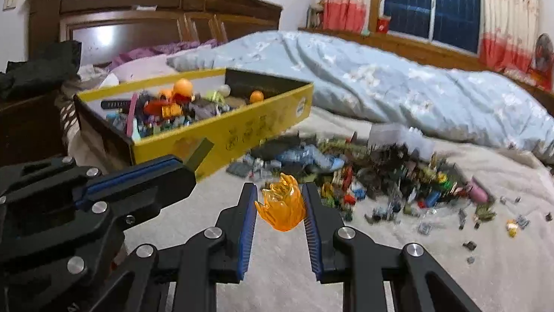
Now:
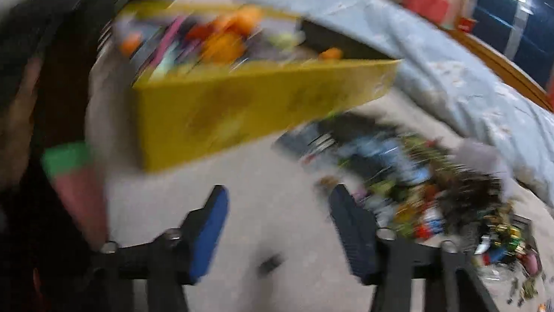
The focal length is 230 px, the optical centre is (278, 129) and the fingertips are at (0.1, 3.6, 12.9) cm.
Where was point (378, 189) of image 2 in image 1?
[305, 181]
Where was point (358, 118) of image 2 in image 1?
[285, 138]
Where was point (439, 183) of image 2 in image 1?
[357, 164]
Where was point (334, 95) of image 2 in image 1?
[261, 127]
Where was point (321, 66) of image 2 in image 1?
[248, 108]
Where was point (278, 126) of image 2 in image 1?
[225, 161]
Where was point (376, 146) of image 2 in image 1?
[298, 153]
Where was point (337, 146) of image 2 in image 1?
[268, 161]
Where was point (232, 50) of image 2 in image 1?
[182, 111]
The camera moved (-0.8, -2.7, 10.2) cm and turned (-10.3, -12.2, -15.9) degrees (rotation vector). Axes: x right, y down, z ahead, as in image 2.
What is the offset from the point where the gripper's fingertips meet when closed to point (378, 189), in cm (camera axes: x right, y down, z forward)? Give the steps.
Same point in image 1: (305, 181)
Lens distortion: too large to triangulate
Depth ≈ 20.6 cm
Right of the camera ≈ 9.8 cm
Down from the camera ≈ 6.0 cm
From the fingertips = (right, down, depth) − fingertips = (9.8, 6.0, 20.6) − (0.1, 3.6, 12.9) = (9.7, 2.4, 7.7) cm
Between the fingers? no
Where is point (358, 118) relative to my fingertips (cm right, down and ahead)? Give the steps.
Same point in image 1: (285, 138)
Lens distortion: too large to triangulate
Depth ≈ 28.8 cm
Right of the camera ≈ 10.5 cm
Down from the camera ≈ -1.4 cm
From the fingertips = (right, down, depth) − fingertips = (10.5, -1.4, 28.8) − (0.1, 3.6, 12.9) = (10.4, -5.0, 15.9) cm
Between the fingers? no
